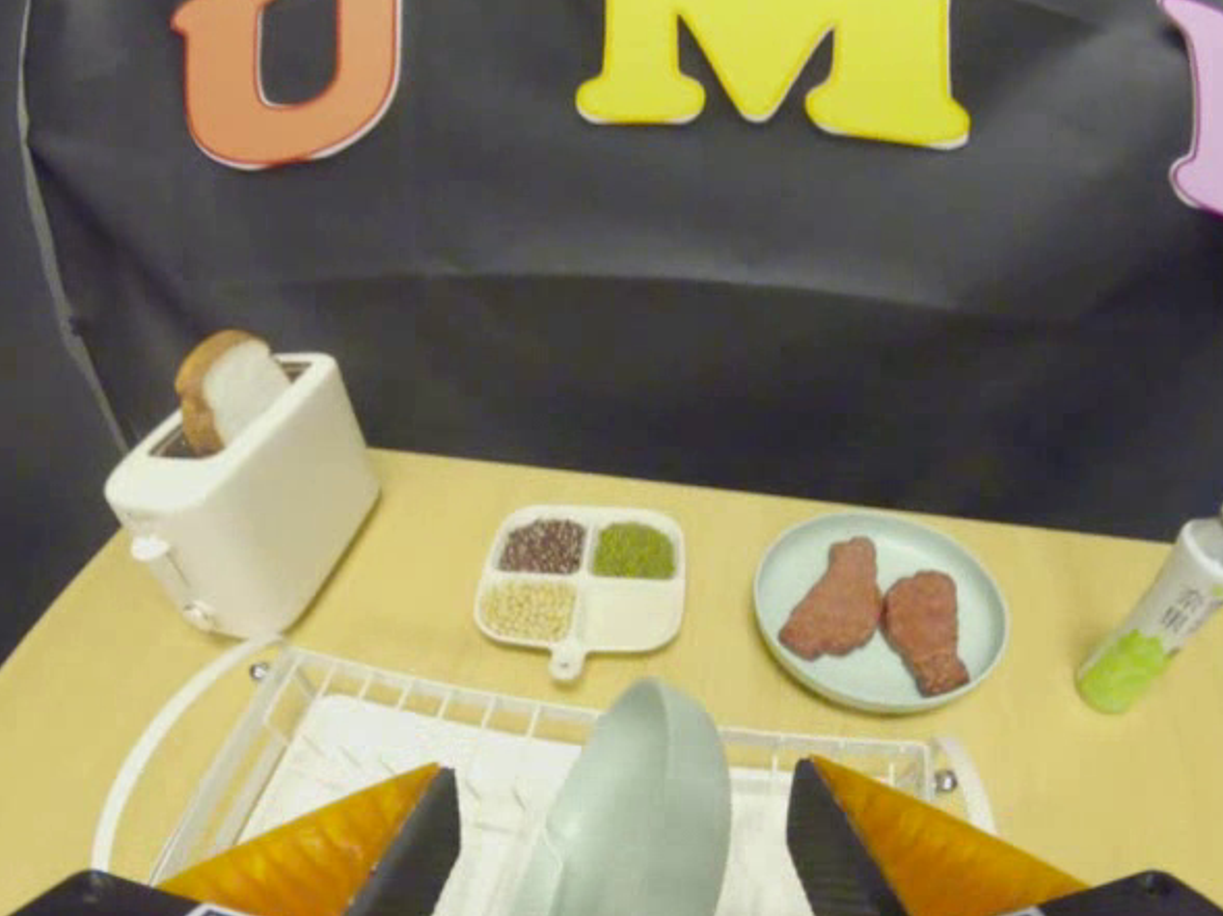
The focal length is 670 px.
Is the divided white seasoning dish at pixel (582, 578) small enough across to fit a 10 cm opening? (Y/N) N.
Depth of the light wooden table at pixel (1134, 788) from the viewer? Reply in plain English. The distance between the lens and the light wooden table at pixel (1134, 788) is 34.5 cm.
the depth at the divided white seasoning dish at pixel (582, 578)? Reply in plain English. The z-distance from the camera to the divided white seasoning dish at pixel (582, 578) is 51.7 cm.
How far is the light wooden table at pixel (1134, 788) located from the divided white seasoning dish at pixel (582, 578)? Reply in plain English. The real-world distance between the light wooden table at pixel (1134, 788) and the divided white seasoning dish at pixel (582, 578) is approximately 47.8 cm.
